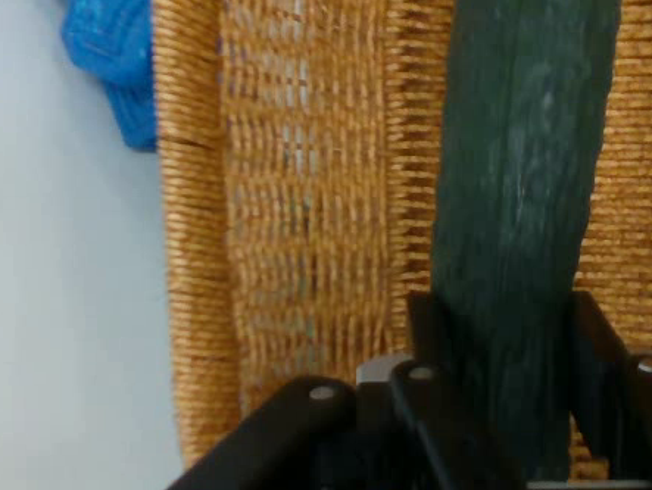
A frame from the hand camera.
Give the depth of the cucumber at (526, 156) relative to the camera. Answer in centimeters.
17.4 centimeters
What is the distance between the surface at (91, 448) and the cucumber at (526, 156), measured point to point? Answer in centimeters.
32.2 centimeters
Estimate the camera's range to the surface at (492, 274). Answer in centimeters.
18.0 centimeters
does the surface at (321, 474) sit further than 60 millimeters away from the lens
yes
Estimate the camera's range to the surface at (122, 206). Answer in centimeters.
49.0 centimeters
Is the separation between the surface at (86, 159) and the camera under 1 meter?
yes
